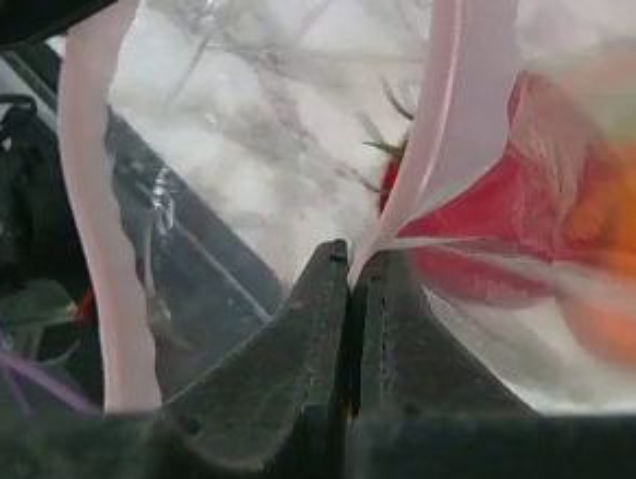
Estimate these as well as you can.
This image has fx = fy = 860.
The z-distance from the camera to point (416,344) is 9.6 centimetres.
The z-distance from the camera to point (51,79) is 61.1 centimetres.
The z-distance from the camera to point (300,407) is 8.0 centimetres.
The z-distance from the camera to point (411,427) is 3.4 centimetres.
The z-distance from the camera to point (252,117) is 53.1 centimetres.
